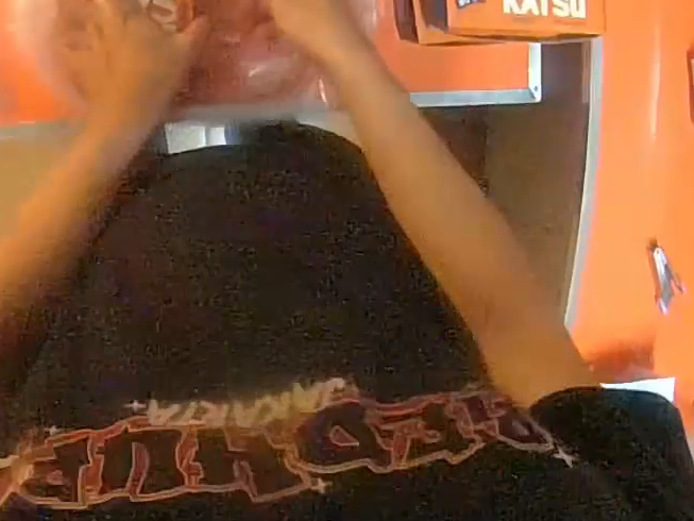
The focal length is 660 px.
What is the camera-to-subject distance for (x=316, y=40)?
1.709 ft

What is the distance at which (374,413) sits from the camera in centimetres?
27.9

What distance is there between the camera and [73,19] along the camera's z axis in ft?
1.612

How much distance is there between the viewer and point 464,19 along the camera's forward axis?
0.535 metres

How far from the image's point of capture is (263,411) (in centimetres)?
27.9
